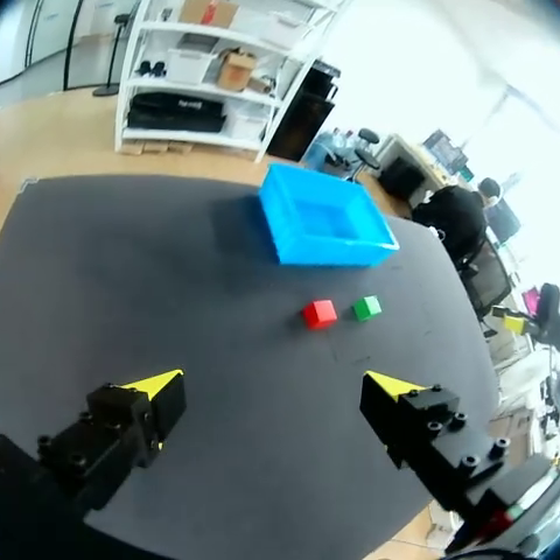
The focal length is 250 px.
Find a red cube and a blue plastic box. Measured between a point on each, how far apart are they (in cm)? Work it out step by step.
Red cube: pixel (320, 314), depth ~ 31.3 cm
Blue plastic box: pixel (324, 218), depth ~ 46.5 cm
Difference in the image plane ~ 17.4 cm
Depth difference = 46.5 - 31.3 = 15.2 cm
Straight-line distance = sqrt(difference in the image plane**2 + depth difference**2) = sqrt(17.4**2 + 15.2**2) = 23.1 cm
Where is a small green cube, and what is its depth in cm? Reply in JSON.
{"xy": [366, 308], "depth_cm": 35.8}
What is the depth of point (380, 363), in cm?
34.5
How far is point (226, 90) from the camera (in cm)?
114.3
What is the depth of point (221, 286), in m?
0.31
